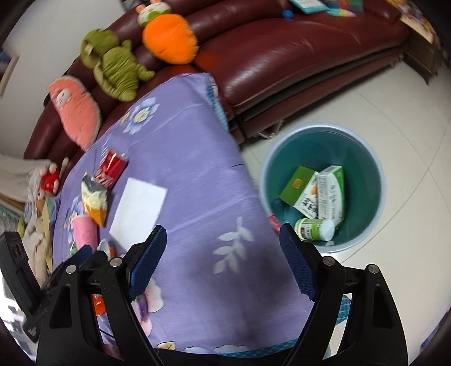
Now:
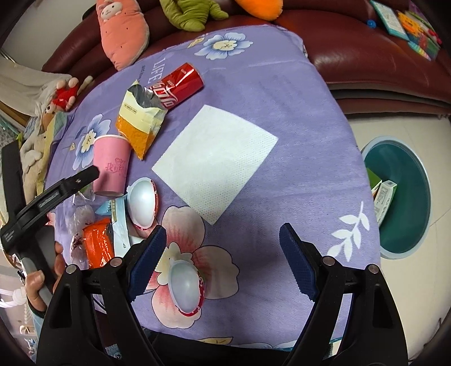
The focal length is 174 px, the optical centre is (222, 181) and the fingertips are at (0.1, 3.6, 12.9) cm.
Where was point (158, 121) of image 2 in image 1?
[103, 199]
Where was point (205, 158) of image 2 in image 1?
[131, 217]
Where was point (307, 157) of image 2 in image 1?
[188, 196]
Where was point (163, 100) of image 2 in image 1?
[104, 182]
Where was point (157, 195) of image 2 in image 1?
[112, 249]
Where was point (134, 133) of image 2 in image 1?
[92, 211]
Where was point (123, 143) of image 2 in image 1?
[88, 219]
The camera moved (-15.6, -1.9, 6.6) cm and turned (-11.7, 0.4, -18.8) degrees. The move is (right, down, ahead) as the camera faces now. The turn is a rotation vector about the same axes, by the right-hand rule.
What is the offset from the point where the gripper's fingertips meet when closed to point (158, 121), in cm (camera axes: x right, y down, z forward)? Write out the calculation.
Match in image 1: (103, 199)
Lens distortion: too large to triangulate
Depth ≈ 23.7 cm
Right of the camera ≈ -9.7 cm
Down from the camera ≈ -9.0 cm
Offset = (right, down, depth) - fingertips = (-9.7, -9.0, 23.7) - (0.1, 3.6, 12.9) = (-9.8, -12.6, 10.8) cm
Would the fingertips close on that exact spot? no
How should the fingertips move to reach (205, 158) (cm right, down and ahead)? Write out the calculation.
Match in image 1: (131, 217)
Lens distortion: too large to triangulate
Depth ≈ 22.9 cm
Right of the camera = (x - centre x) * depth / focal length = (205 - 222) * 22.9 / 174 = -2.2 cm
Down from the camera = (y - centre y) * depth / focal length = (158 - 181) * 22.9 / 174 = -3.0 cm
Offset = (right, down, depth) - fingertips = (-2.2, -3.0, 22.9) - (0.1, 3.6, 12.9) = (-2.3, -6.6, 10.0) cm
Would the fingertips close on that exact spot? no
